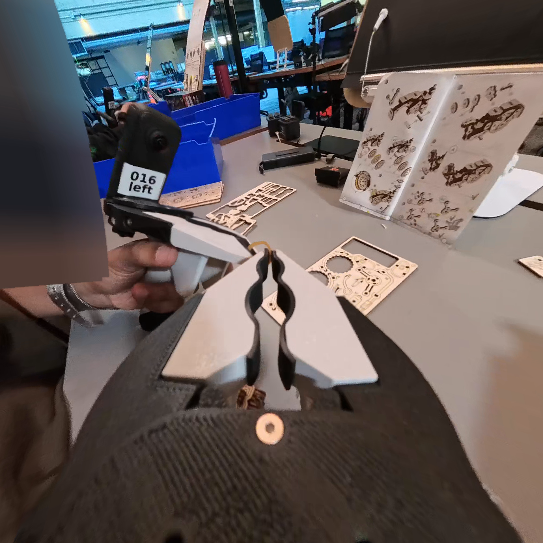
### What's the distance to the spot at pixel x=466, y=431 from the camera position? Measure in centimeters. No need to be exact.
15

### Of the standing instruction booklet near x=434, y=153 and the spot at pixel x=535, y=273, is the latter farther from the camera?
No.

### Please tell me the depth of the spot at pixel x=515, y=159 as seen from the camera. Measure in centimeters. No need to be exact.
32

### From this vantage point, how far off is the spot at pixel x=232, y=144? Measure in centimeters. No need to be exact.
79

